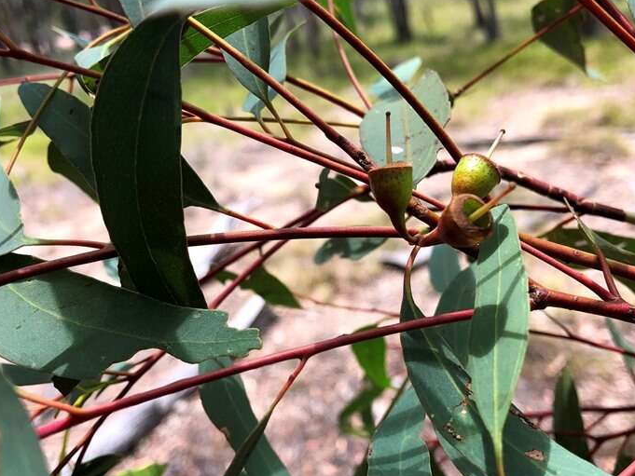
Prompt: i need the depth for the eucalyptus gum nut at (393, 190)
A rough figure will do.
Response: Maybe 7 inches.

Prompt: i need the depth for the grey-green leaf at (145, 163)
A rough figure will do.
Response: Somewhere near 8 inches.

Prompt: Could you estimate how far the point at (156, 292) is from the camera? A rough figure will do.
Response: The camera is 8 inches from the point at (156, 292).

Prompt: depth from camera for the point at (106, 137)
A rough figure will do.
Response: Approximately 8 inches.

